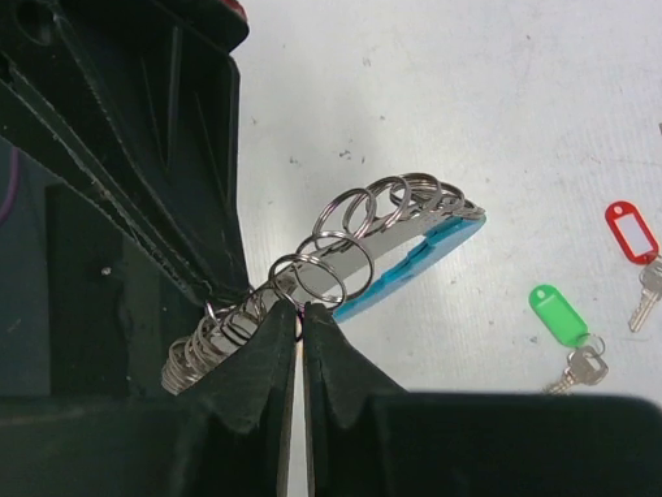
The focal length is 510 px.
Query: farther from camera: pixel (x=78, y=69) or pixel (x=640, y=201)?
Result: pixel (x=640, y=201)
Query: For this image, determine the depth of pixel (x=325, y=18).
Result: 0.445 meters
Query: Depth estimate for pixel (x=271, y=478), please.
Result: 0.074 meters
Query: pixel (x=43, y=37) further than 0.06 meters from cam
Yes or no?
Result: yes
Query: Can you measure pixel (x=43, y=37) to pixel (x=271, y=478)?
Result: 0.104 meters
Query: Between pixel (x=78, y=69) and pixel (x=409, y=479), how far is it?
Result: 0.115 meters
Query: In terms of distance to the camera, which is greater: pixel (x=38, y=21) or pixel (x=409, y=479)?
Result: pixel (x=38, y=21)
